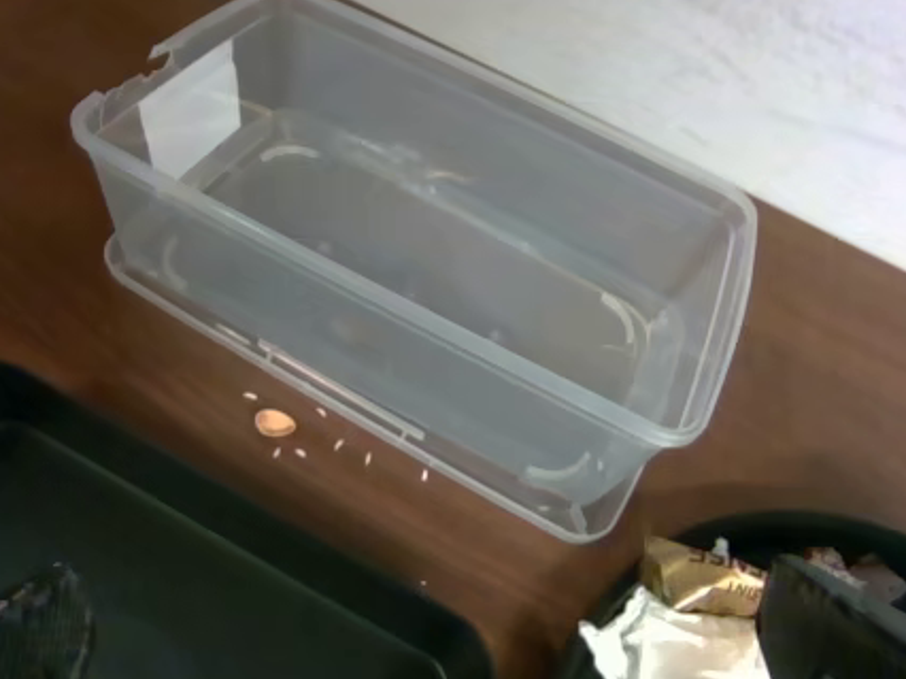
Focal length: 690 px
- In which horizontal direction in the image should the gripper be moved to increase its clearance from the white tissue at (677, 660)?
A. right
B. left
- B.
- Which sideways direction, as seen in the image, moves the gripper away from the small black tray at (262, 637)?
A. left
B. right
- B.
